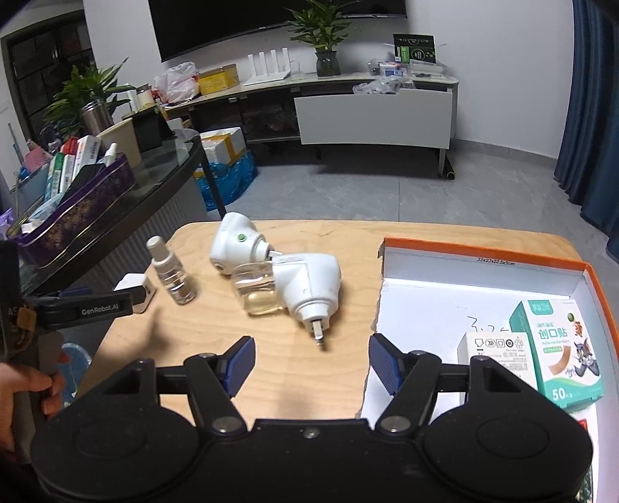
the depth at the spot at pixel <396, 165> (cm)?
Roughly 125.6 centimetres from the viewpoint.

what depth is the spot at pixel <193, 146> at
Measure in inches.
The depth is 21.0 inches.

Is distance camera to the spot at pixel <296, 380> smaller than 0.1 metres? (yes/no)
No.

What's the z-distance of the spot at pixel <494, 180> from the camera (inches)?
About 43.8 inches.

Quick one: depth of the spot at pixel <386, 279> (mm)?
It's about 275 millimetres away.

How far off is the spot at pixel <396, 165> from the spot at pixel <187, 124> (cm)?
approx 104.9 centimetres

